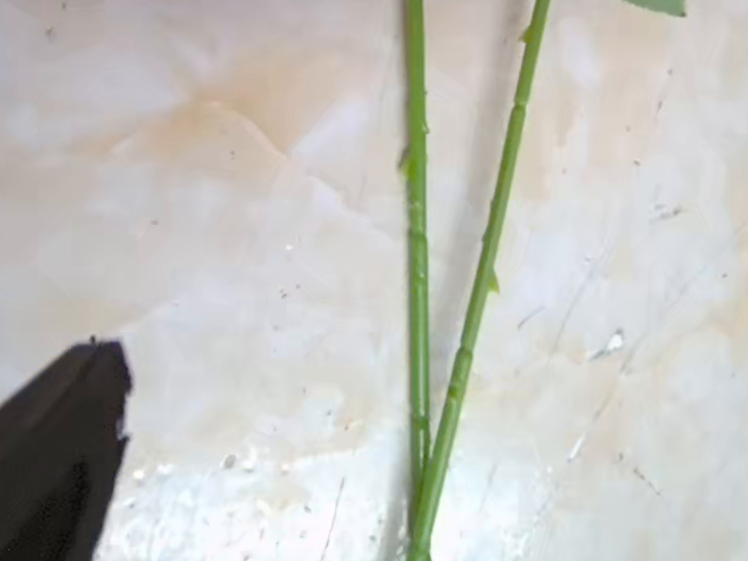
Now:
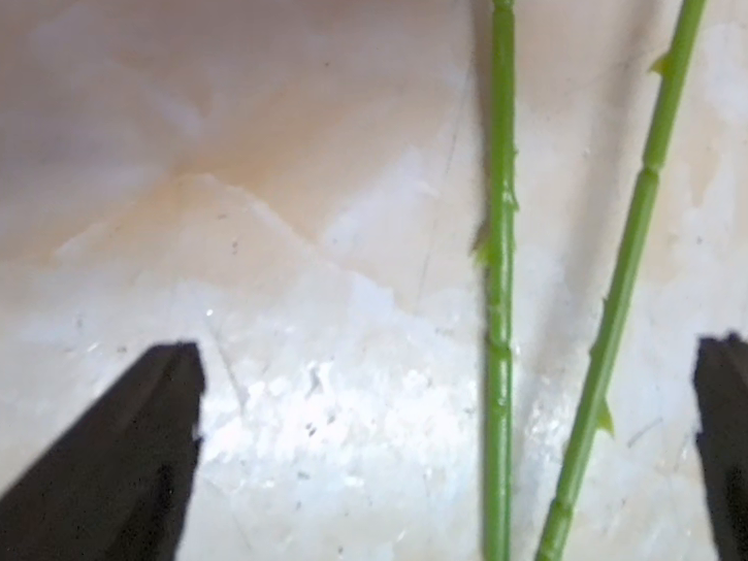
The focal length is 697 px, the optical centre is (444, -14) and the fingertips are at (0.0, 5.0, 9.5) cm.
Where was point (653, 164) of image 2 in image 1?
[520, 103]
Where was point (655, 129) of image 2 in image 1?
[522, 80]
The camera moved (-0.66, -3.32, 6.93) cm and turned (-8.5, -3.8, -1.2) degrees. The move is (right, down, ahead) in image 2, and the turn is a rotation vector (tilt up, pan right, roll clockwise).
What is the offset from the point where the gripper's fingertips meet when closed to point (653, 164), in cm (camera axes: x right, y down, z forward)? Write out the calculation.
Match in image 1: (520, 103)
Lens distortion: small
Without the rotation = (520, 103) rotated by (8.5, 3.8, 1.2) degrees = (564, 1)
Disparity in y = 1 - 164 = -163 px
Pixels from centre = 1 - (-14) = 15 px
Depth = (focal length * move down - pixels from centre * move ahead) / disparity = (697 * (-3.32) - 15 * 6.93) / (-163) = (-2314.04 - 103.95) / (-163) = -2417.99 / (-163) = 14.8 cm
Right of the camera: about 4.4 cm
Down from the camera: about 3.5 cm
Offset = (right, down, depth) - fingertips = (4.4, 3.5, 14.8) - (0.0, 5.0, 9.5) = (4.4, -1.5, 5.3) cm
Between the fingers? no
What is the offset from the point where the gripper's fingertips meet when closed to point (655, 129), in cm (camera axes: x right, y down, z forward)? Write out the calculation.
Match in image 1: (522, 80)
Lens distortion: small
Without the rotation = (522, 80) rotated by (8.5, 3.8, 1.2) degrees = (567, -22)
Disparity in y = -22 - 129 = -151 px
Pixels from centre = -22 - (-14) = -8 px
Depth = (focal length * move down - pixels from centre * move ahead) / disparity = (697 * (-3.32) - (-8) * 6.93) / (-151) = (-2314.04 - (-55.44)) / (-151) = -2258.6 / (-151) = 15.0 cm
Right of the camera: about 4.5 cm
Down from the camera: about 2.9 cm
Offset = (right, down, depth) - fingertips = (4.5, 2.9, 15.0) - (0.0, 5.0, 9.5) = (4.5, -2.1, 5.5) cm
Between the fingers? no
